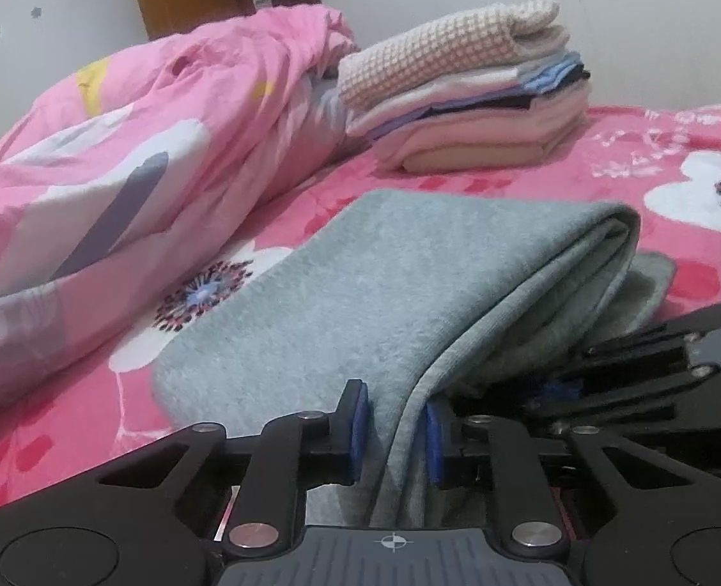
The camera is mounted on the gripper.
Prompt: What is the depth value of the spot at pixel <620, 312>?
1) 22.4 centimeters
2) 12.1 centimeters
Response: 1

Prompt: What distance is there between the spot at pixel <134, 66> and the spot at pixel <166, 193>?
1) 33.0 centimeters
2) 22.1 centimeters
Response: 1

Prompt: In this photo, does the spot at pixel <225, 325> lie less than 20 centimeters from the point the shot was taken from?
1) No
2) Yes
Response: 1

